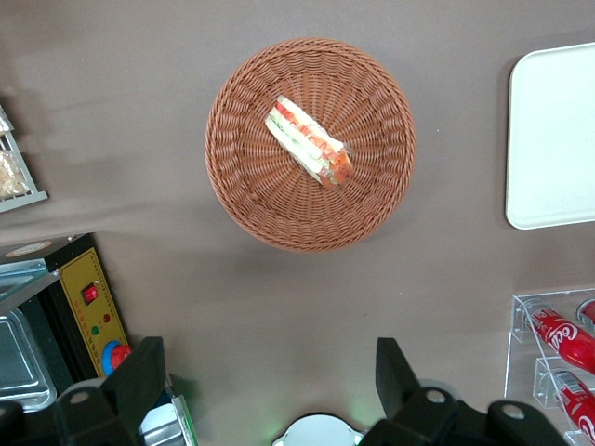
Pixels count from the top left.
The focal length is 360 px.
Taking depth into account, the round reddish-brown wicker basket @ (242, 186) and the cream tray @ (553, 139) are 18.9 in apart.
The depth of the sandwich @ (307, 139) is 17.6 in.
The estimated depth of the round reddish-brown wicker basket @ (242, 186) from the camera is 21.7 in.
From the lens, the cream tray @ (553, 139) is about 21.5 in away.
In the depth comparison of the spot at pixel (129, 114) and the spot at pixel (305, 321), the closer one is the spot at pixel (129, 114).
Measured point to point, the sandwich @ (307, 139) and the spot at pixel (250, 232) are 6.6 in apart.
